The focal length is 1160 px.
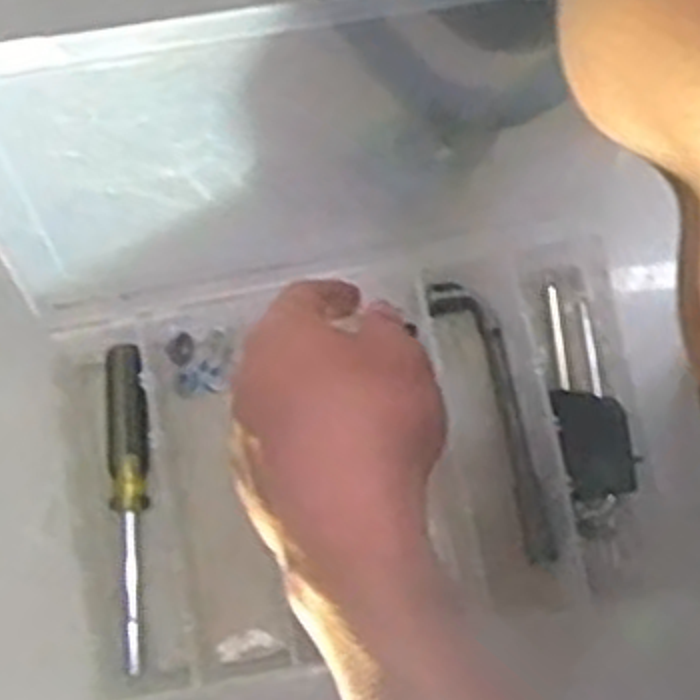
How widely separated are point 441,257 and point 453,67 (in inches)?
4.15

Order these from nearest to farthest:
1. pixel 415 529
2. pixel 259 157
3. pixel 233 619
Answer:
pixel 415 529
pixel 259 157
pixel 233 619

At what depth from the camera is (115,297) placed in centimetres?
55.5

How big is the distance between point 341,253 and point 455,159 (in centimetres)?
7.5

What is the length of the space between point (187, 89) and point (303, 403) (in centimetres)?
13.5

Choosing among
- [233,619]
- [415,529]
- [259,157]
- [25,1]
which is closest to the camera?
[415,529]

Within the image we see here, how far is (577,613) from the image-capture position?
544 mm

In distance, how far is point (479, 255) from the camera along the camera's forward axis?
0.56m

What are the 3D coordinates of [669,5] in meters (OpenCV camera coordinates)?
(0.056, -0.061, 0.205)

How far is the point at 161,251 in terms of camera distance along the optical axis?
53.6 centimetres

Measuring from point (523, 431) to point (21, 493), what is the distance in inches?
9.63

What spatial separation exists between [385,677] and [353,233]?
250 millimetres

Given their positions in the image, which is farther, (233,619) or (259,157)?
(233,619)

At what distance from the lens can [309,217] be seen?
0.53 meters

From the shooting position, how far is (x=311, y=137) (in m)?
0.48

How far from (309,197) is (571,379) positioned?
16.2 cm

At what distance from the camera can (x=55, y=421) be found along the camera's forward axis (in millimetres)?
557

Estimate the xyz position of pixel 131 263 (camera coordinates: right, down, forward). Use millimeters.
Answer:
(-102, -40, 539)

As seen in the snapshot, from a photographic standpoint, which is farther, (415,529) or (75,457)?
(75,457)

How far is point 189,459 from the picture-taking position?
0.57m

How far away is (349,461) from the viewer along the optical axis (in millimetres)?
377

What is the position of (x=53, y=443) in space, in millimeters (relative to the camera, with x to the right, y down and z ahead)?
(-144, 45, 562)

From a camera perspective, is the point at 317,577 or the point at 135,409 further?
the point at 135,409
